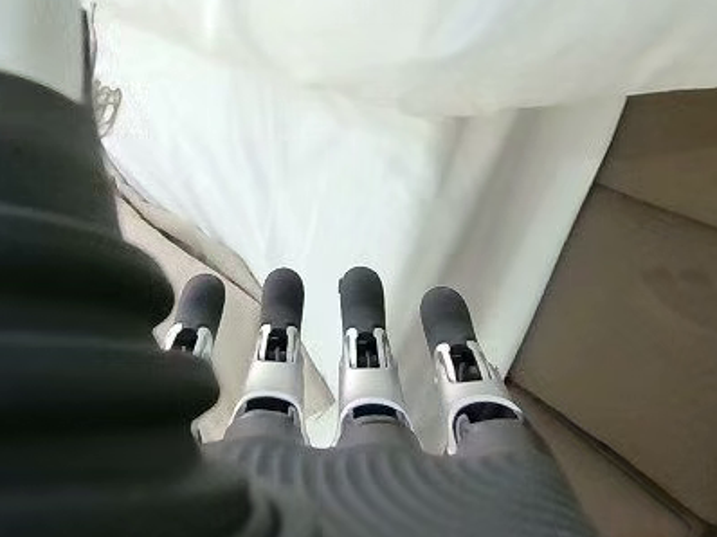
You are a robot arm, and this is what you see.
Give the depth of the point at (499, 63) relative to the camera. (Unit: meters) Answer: 0.265 m
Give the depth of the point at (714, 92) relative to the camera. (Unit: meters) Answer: 0.398 m
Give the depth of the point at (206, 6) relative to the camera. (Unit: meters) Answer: 0.316 m
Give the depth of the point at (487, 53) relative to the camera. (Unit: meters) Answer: 0.258 m
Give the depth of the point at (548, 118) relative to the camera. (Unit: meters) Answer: 0.409 m
